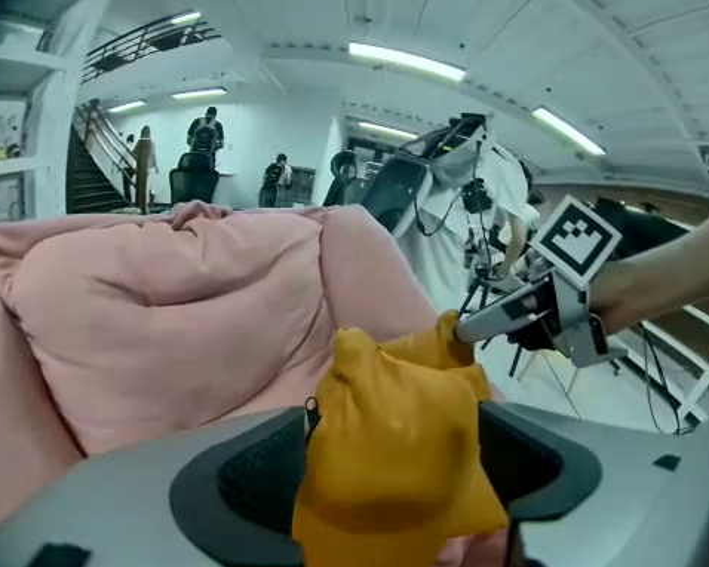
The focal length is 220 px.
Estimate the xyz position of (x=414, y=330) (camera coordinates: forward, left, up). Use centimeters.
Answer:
(36.1, -10.0, -7.9)

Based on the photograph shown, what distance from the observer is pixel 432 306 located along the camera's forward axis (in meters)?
0.395

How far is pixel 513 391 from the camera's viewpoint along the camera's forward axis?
1205mm

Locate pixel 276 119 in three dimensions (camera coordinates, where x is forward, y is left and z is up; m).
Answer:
(2.974, 1.232, 2.447)

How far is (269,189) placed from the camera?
9.036 ft

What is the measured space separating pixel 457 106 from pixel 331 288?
11.820 ft

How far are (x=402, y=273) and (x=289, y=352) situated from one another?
0.227 meters

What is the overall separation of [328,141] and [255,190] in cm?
131.1

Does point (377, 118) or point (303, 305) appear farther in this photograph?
point (377, 118)

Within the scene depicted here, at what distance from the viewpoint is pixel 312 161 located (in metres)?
3.250

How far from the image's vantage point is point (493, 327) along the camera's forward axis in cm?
19.0

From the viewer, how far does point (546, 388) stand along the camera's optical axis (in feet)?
3.951

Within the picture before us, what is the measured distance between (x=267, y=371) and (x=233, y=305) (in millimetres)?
97

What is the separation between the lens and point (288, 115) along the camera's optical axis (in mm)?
2972

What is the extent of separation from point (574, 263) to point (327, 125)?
3858 mm

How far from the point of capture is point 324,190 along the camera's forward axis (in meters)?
3.407

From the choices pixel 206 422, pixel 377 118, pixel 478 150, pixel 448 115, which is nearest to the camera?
pixel 206 422

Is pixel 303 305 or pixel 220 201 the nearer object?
pixel 303 305

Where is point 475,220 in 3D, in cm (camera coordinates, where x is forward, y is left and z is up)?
(88.1, -52.3, 29.0)

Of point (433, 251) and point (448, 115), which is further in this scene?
point (448, 115)

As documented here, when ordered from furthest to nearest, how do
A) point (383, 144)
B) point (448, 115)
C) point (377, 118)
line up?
1. point (383, 144)
2. point (377, 118)
3. point (448, 115)

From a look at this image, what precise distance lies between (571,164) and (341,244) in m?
4.743

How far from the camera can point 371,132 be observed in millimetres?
4057
